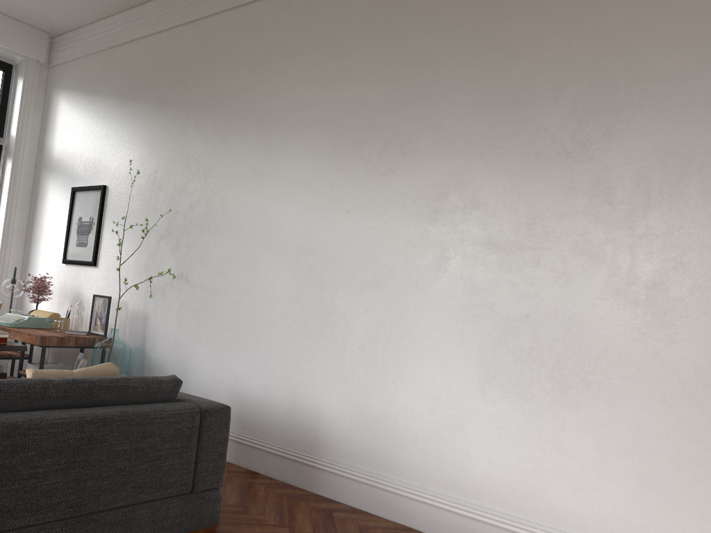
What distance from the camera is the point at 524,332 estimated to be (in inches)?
132

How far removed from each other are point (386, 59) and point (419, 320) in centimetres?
178

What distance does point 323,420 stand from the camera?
13.6 feet

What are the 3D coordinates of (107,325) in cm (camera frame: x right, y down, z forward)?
(-223, 41, 555)

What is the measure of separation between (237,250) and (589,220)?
8.89 ft

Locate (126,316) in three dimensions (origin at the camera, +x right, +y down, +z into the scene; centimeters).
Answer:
(-212, 34, 570)

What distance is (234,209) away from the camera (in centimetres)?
493

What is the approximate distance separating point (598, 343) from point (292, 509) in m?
2.02

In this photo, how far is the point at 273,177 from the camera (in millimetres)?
4691

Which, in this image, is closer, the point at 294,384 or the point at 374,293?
the point at 374,293

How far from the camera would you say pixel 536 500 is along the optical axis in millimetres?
3224

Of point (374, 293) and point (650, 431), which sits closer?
point (650, 431)

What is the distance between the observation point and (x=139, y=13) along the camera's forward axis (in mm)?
6037

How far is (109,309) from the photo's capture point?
219 inches

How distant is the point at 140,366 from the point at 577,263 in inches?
154

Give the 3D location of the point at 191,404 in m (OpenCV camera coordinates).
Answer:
(-0.86, 0.66, 3.23)

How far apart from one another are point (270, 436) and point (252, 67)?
2.90 metres

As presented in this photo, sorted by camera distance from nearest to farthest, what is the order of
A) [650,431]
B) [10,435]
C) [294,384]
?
[10,435]
[650,431]
[294,384]

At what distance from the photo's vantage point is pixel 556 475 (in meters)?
3.17

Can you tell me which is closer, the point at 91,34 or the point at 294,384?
the point at 294,384

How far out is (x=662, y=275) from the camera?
297cm

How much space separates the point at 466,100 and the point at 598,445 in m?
2.10

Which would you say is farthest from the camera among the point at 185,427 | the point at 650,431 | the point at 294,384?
the point at 294,384
